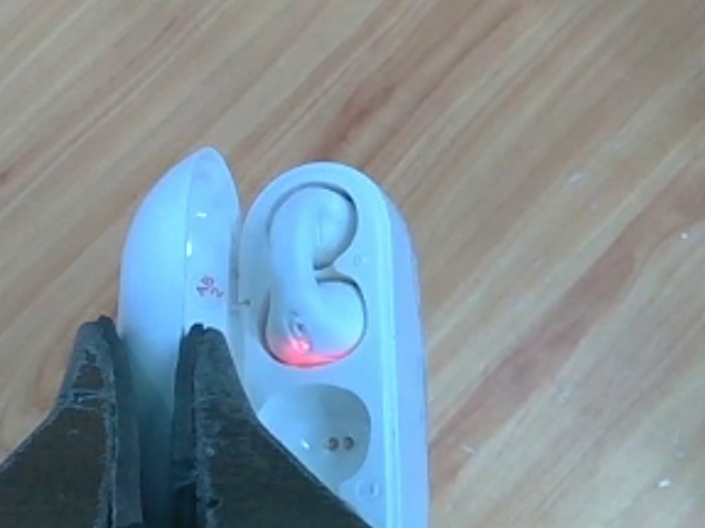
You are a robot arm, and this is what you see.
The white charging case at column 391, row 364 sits 152 millimeters from the camera.
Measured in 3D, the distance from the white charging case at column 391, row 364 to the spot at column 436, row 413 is 215 millimeters.
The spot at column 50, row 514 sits 82 millimeters from the camera.
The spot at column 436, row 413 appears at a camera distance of 363 millimeters.
